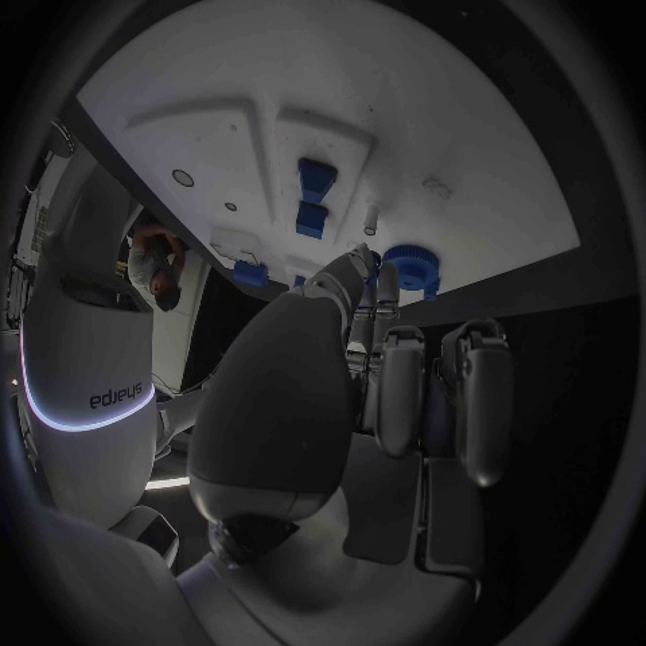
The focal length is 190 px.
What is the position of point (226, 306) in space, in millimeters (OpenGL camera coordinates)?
(-880, 126, -1502)

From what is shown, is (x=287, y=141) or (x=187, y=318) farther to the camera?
(x=187, y=318)

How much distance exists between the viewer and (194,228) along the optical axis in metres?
0.225

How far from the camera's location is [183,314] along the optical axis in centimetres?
136.6

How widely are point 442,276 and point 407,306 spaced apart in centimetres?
14.1

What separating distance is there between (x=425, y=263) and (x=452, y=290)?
0.091m

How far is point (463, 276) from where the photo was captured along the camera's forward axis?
171 mm

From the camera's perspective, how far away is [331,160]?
0.299ft

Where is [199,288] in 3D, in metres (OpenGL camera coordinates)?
(-1.137, 0.254, -1.430)

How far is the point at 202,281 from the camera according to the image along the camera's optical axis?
143.9cm

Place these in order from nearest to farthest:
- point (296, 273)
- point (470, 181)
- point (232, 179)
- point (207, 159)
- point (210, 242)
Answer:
point (470, 181) < point (207, 159) < point (232, 179) < point (210, 242) < point (296, 273)

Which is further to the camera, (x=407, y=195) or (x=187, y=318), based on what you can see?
(x=187, y=318)

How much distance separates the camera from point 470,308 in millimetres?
241

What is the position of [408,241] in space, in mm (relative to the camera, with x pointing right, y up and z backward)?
(76, 61, -155)

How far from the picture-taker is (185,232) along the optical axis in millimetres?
259

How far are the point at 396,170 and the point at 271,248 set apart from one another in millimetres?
195

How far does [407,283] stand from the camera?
187mm

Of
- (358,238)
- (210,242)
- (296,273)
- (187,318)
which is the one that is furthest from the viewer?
(187,318)

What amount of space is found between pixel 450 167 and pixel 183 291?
1857 millimetres

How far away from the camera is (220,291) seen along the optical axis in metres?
1.498

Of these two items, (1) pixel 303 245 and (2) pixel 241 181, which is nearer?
(2) pixel 241 181

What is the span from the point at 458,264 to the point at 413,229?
0.216ft

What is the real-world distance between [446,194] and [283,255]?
21.9 centimetres
